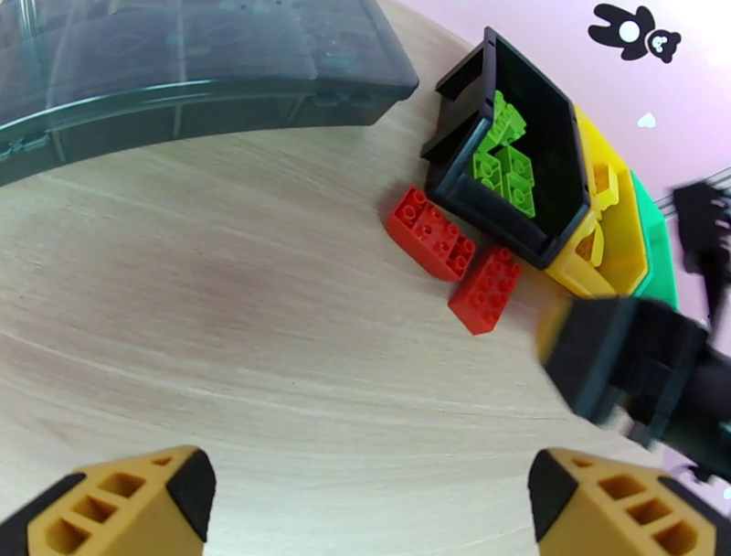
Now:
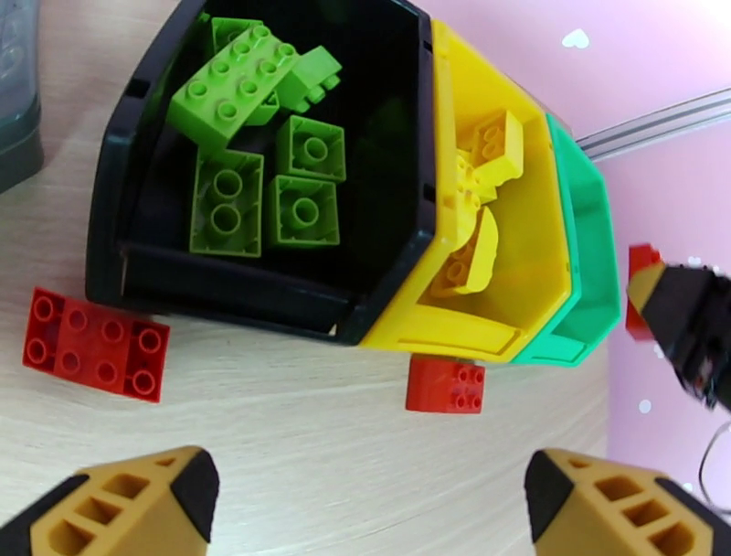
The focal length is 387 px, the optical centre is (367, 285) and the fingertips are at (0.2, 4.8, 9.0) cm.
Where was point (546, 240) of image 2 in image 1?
[631, 244]
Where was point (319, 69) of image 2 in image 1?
[517, 123]
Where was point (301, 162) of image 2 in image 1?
[514, 170]
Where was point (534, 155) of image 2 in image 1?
[623, 194]
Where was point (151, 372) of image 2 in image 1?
[465, 259]
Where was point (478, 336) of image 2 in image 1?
[599, 287]
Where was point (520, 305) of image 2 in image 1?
[619, 279]
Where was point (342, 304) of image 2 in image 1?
[545, 238]
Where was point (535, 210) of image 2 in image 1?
[624, 228]
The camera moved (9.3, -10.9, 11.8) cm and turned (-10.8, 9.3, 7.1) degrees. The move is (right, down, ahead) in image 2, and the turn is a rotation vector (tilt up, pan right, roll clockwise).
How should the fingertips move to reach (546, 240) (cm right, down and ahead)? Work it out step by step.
In image 1: (631, 244)
Lens distortion: too large to triangulate
Estimated depth ≈ 22.3 cm
Right of the camera ≈ 11.3 cm
Down from the camera ≈ -2.8 cm
Offset = (right, down, depth) - fingertips = (11.3, -2.8, 22.3) - (0.2, 4.8, 9.0) = (11.1, -7.6, 13.3) cm
Between the fingers? no
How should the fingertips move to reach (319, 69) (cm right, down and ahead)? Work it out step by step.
In image 1: (517, 123)
Lens distortion: too large to triangulate
Estimated depth ≈ 18.0 cm
Right of the camera ≈ -2.6 cm
Down from the camera ≈ -11.5 cm
Offset = (right, down, depth) - fingertips = (-2.6, -11.5, 18.0) - (0.2, 4.8, 9.0) = (-2.8, -16.3, 9.0) cm
Between the fingers? no
